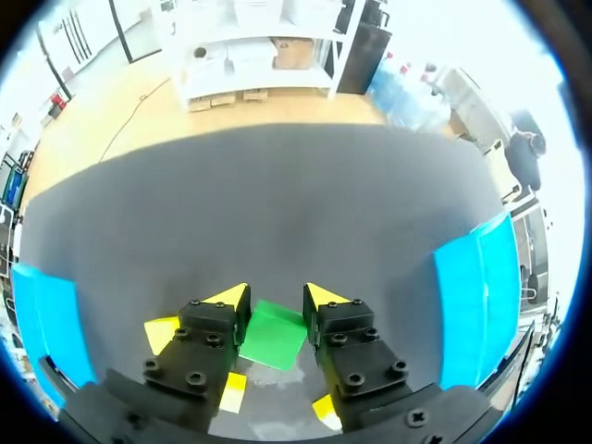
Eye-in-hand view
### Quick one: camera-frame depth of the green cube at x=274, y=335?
9.4 cm

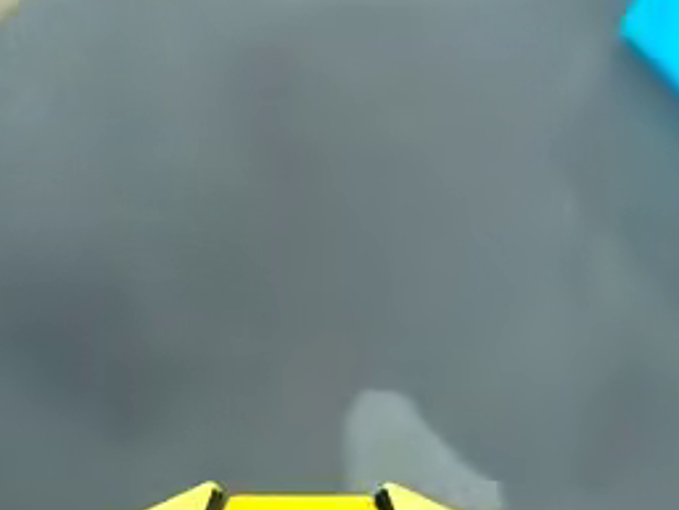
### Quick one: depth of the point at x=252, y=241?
18.1 cm

